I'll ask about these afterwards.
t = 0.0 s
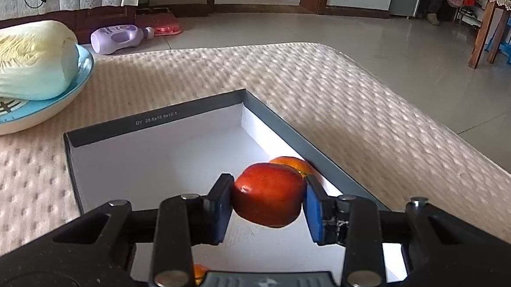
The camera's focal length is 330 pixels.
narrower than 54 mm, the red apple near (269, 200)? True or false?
True

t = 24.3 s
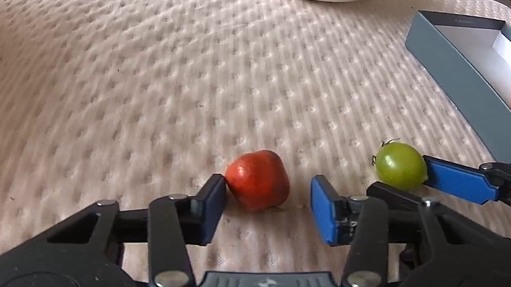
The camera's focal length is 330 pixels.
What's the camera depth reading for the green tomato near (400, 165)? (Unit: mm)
173 mm

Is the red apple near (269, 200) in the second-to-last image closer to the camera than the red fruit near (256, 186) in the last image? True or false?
True

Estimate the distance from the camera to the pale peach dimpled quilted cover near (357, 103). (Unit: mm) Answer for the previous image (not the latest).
416 mm

